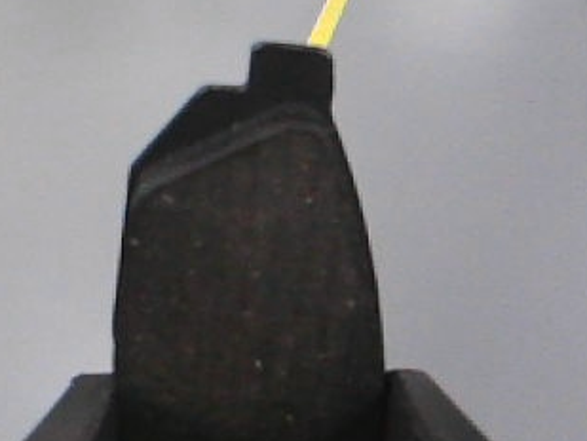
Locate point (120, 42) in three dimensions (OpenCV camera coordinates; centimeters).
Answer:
(-44.6, -45.9, 239.5)

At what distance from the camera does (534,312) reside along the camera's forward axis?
1.62m

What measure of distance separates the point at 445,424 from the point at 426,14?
250.9 cm

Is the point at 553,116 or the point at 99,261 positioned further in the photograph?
the point at 553,116

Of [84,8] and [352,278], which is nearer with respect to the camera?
[352,278]

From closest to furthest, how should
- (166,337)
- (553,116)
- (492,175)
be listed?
(166,337) → (492,175) → (553,116)

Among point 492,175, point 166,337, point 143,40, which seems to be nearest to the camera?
point 166,337

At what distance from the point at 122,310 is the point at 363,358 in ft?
0.10

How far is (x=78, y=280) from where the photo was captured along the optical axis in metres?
1.66

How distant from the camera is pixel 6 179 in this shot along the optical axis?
190.9 centimetres

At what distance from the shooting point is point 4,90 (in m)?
2.21

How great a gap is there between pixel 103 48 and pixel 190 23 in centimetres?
25.4

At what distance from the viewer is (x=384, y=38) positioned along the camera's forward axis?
95.31 inches

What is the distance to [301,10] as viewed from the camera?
2.53m

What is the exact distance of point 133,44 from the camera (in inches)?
93.85

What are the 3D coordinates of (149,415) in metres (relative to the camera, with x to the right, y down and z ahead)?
(-0.019, 0.025, 0.121)

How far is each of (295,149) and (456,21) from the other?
2.47 m

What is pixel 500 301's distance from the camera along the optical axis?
164.5 centimetres

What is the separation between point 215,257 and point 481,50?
7.658 feet

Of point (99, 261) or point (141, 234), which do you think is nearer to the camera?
point (141, 234)

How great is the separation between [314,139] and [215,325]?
0.091 feet

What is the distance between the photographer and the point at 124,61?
2310mm

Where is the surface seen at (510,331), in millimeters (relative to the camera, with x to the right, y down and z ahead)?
(359, 185, 1587)
